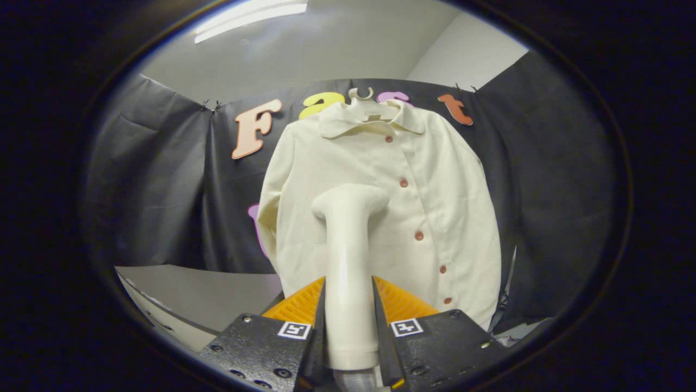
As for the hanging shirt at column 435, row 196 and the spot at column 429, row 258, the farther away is the hanging shirt at column 435, row 196.
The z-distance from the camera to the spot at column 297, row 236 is 0.253 m.
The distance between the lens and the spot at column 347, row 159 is 0.292 m.
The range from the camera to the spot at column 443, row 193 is 0.287 m.
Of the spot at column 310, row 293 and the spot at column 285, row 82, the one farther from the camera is the spot at column 285, row 82.
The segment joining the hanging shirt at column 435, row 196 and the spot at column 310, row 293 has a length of 0.262 m.
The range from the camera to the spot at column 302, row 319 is 0.077 m.
